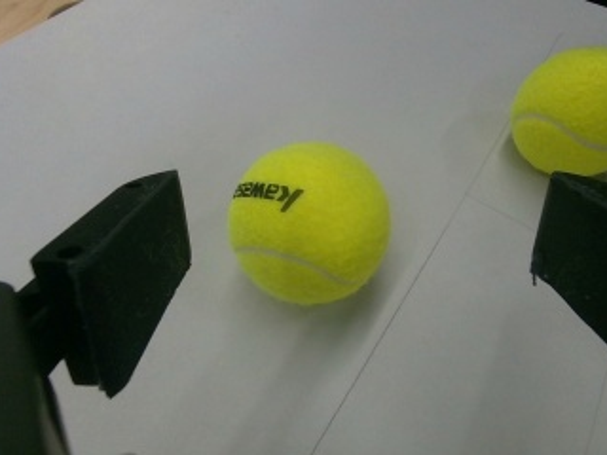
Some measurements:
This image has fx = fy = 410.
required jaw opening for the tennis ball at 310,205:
6 cm
